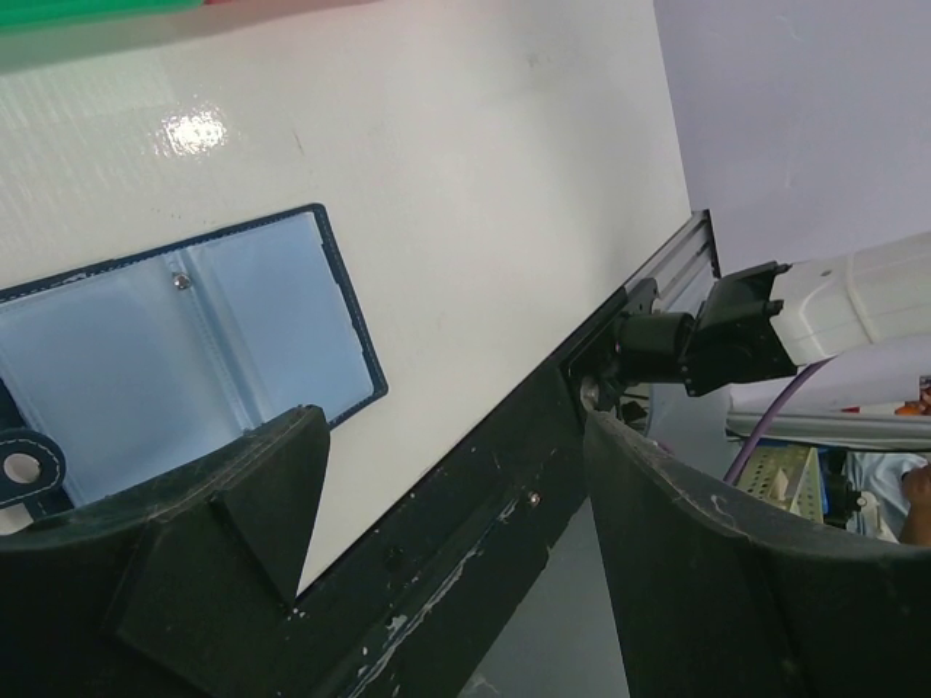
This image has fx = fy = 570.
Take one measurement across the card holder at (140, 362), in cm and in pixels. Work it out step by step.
True size ≈ 14.5 cm
Opposite edges: (18, 408), (354, 300)
Apparent size = √((354 − 18)² + (408 − 300)²) = 353 px
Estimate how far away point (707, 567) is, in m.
0.069
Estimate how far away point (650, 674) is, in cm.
9.2
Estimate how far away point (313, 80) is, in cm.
27.6
